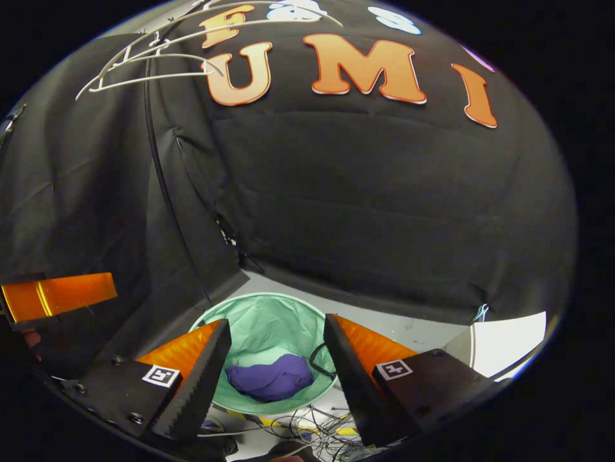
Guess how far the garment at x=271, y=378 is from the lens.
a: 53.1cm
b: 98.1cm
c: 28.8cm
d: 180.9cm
a: 53.1cm
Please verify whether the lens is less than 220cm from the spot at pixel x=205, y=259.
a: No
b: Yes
b: Yes
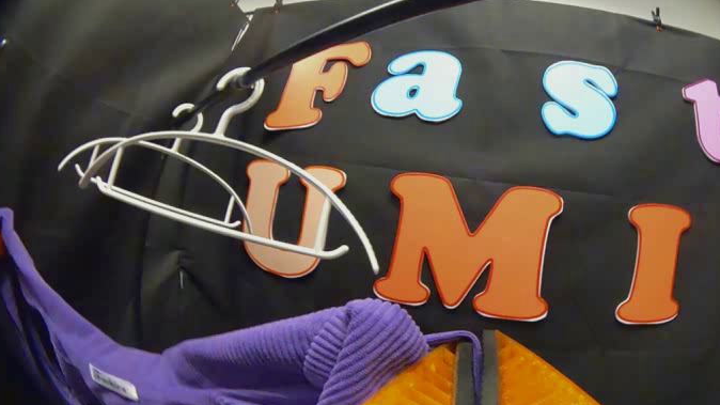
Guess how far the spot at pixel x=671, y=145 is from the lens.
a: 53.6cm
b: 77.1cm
a: 53.6cm
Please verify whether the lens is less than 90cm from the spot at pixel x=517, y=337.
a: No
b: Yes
b: Yes
